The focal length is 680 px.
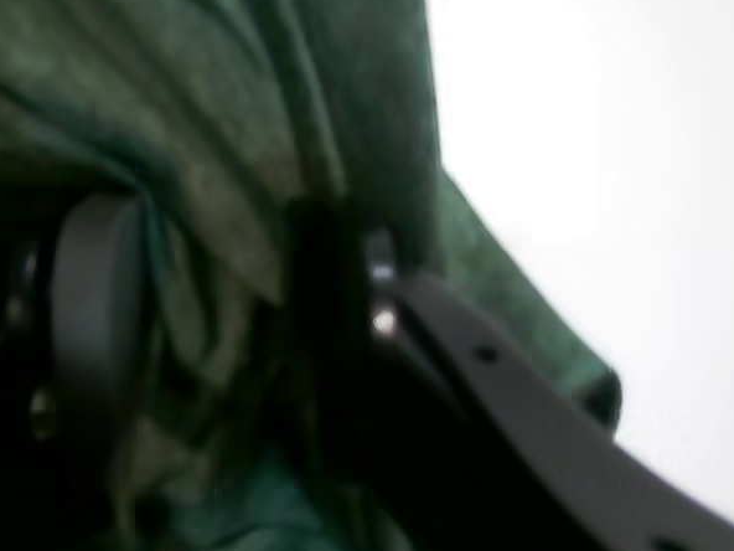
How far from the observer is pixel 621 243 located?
0.533 feet

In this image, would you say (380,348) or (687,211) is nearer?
(380,348)

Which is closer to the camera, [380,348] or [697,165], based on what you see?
[380,348]

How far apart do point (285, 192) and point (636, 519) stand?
0.069 m

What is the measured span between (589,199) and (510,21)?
0.042 m

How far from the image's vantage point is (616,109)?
0.151m

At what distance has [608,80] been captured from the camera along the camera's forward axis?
148 millimetres

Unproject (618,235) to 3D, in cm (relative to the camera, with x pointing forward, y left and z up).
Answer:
(16.1, -5.2, 0.8)

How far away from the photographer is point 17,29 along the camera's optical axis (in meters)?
0.088

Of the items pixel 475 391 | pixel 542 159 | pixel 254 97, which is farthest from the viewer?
pixel 542 159

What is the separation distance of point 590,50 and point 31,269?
0.113 meters

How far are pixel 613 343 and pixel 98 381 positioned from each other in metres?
0.124

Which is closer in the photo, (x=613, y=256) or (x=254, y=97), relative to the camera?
(x=254, y=97)

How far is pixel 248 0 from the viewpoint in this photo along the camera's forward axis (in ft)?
0.333

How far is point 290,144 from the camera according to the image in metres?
0.110

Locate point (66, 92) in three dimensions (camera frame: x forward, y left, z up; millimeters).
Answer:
(92, 43, 26)

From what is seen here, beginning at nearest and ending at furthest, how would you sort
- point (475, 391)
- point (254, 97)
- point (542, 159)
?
point (475, 391) < point (254, 97) < point (542, 159)

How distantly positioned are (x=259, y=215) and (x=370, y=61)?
2.9cm

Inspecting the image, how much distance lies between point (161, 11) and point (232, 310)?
4.8cm

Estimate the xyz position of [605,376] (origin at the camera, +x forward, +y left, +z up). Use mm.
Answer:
(167, -52, -23)

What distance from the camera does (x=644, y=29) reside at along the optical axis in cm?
14.8

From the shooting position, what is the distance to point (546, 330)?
15.8cm

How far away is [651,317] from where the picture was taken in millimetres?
172
